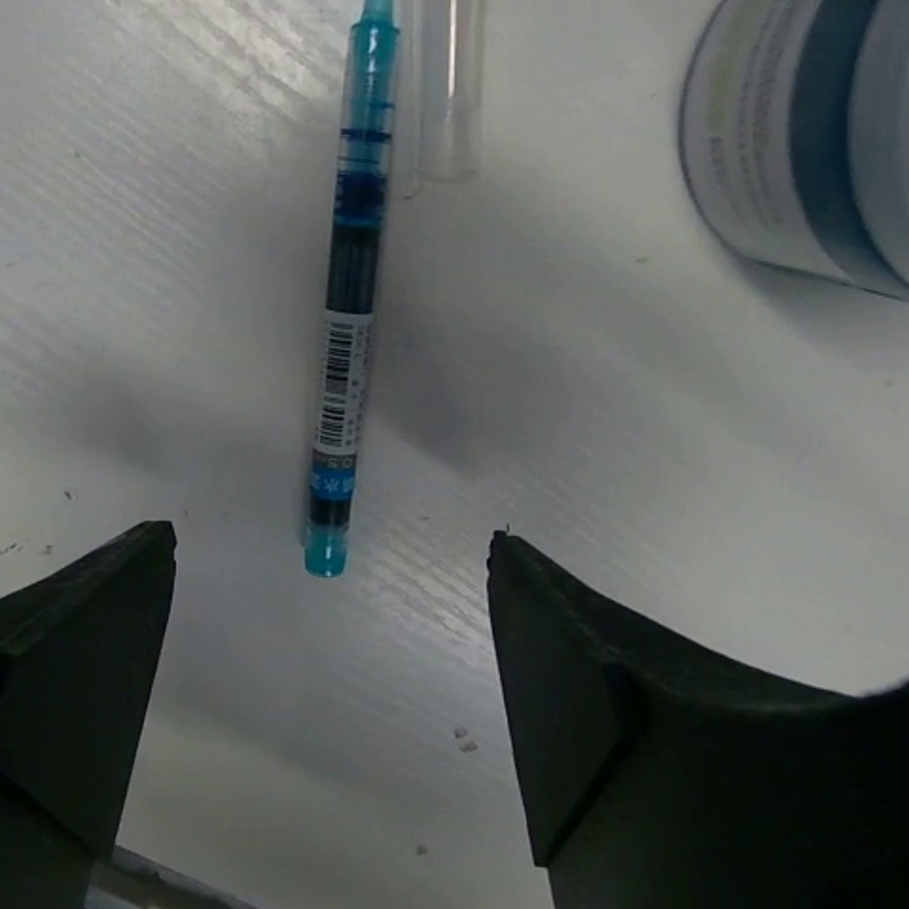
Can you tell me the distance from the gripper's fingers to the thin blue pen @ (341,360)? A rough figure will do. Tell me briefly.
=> Distance from the fingertips to the thin blue pen @ (341,360): 37mm.
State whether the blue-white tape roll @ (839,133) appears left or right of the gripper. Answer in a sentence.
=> Relative to the end effector, the blue-white tape roll @ (839,133) falls on the right.
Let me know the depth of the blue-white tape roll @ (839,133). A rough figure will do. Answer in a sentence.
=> The blue-white tape roll @ (839,133) has a depth from the camera of 98mm.
